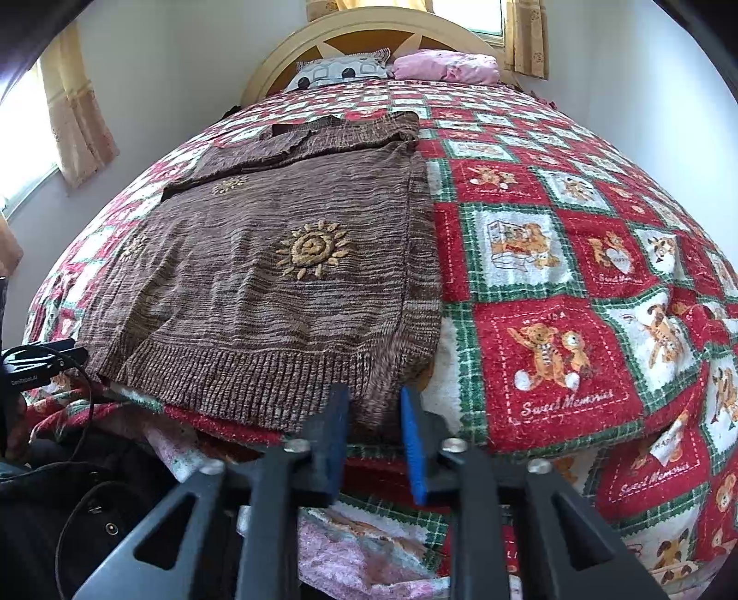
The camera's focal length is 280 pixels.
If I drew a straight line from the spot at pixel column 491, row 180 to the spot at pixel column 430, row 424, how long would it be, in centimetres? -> 23.8
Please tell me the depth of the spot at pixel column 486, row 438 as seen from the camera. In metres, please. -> 0.109
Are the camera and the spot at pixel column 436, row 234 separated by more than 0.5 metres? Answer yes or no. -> No
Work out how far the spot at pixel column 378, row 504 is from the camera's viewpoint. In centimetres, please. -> 14.7
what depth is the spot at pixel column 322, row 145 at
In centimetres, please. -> 34.3
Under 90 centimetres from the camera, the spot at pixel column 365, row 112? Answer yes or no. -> Yes
